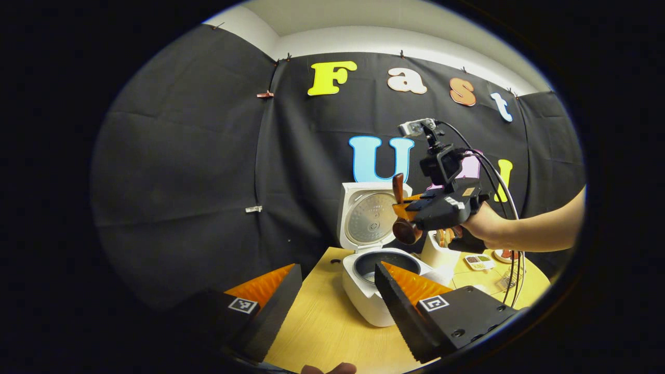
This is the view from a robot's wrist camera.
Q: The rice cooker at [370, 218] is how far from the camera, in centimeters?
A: 50.5
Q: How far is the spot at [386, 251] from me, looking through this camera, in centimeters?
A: 52.0
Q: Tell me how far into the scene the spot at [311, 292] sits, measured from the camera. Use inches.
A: 18.7
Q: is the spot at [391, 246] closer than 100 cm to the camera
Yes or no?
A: Yes
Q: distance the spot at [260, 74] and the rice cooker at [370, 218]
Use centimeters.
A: 106.3
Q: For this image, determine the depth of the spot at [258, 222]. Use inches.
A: 34.0
